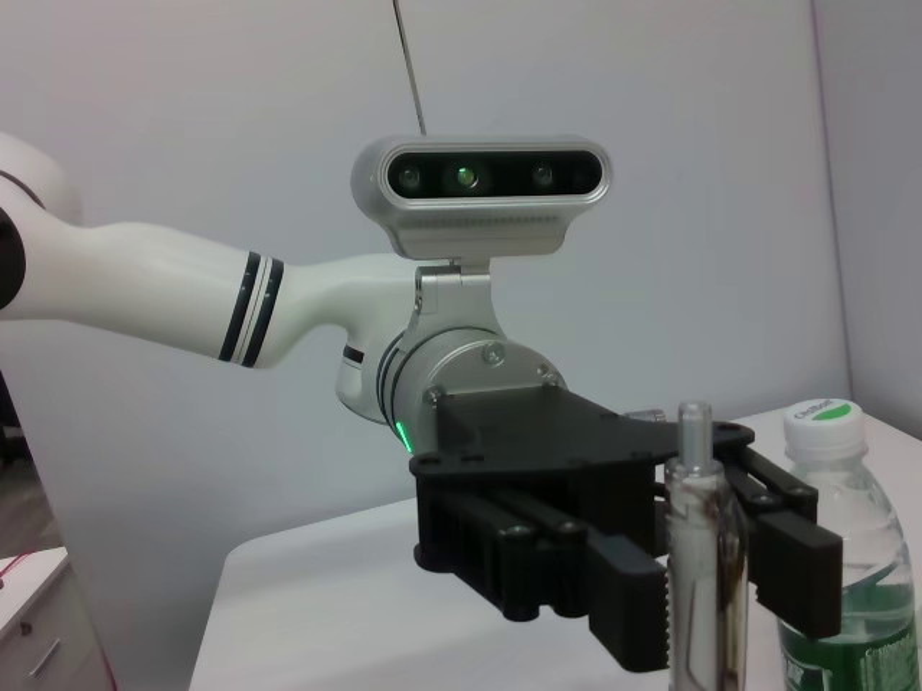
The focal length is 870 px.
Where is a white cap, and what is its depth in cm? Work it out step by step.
Pixel: (824, 428)
Edges: (821, 399), (828, 462)
Size in pixels = √((828 − 821)² + (462 − 399)²) = 63 px
True size ≈ 2.8 cm
Depth = focal length × true size / size in pixels = 870 × 2.8 / 63 = 38.7 cm
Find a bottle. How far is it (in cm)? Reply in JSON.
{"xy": [872, 655], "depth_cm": 38.0}
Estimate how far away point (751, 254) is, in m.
0.837
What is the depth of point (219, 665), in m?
0.616
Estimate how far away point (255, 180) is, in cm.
75.8
